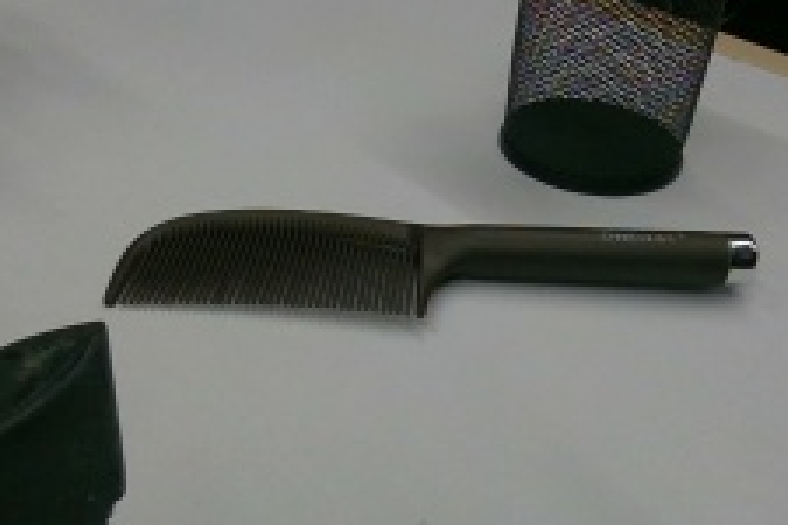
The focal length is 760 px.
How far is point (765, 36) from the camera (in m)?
2.003
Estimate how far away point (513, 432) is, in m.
0.217
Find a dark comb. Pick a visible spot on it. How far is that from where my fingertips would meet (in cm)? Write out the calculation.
Where the fingertips would meet: pixel (482, 347), depth ~ 11.2 cm
Dark comb: pixel (383, 260), depth ~ 25.9 cm
Forward = object depth - fingertip depth = 25.9 - 11.2 = 14.7 cm
Right of the fingertips ~ -2.2 cm
Down from the fingertips ~ -2.1 cm
Distance = sqrt(forward**2 + right**2 + down**2) = sqrt(14.7**2 + (-2.2)**2 + (-2.1)**2) = 15.0 cm
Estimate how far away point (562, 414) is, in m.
0.224
